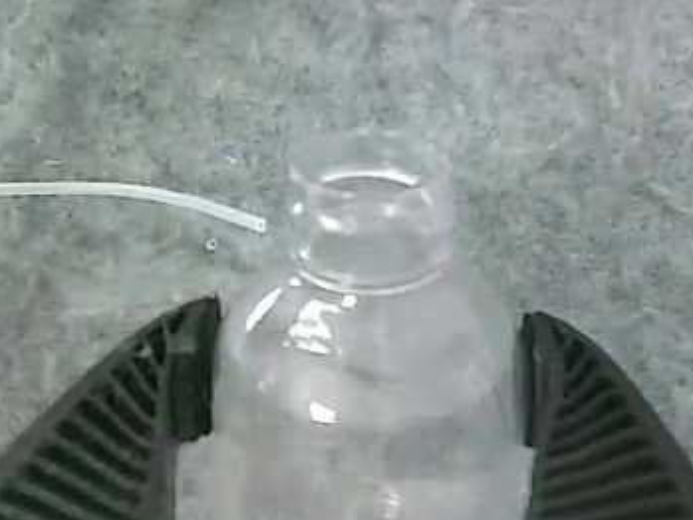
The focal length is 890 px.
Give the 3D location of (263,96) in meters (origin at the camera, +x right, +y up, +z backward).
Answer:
(-0.021, 0.041, -0.224)

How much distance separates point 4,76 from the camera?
228 mm

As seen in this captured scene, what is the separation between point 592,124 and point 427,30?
47 mm

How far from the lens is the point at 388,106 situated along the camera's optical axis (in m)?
0.222

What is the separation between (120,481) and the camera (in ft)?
0.327

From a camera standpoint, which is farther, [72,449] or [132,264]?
[132,264]

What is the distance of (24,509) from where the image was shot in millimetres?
93

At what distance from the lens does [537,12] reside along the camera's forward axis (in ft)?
0.724

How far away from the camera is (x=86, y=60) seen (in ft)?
0.745

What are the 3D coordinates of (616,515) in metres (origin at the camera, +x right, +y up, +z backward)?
(0.028, -0.027, -0.096)

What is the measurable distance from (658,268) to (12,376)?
15.8 cm

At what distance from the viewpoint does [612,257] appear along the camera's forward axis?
0.711 ft

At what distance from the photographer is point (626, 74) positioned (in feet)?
0.718

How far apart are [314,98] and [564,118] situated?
0.063 m

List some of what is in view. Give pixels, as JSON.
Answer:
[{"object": "uncapped bottle", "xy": [370, 390]}]

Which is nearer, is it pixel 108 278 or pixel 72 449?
pixel 72 449

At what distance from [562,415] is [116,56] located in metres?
0.159
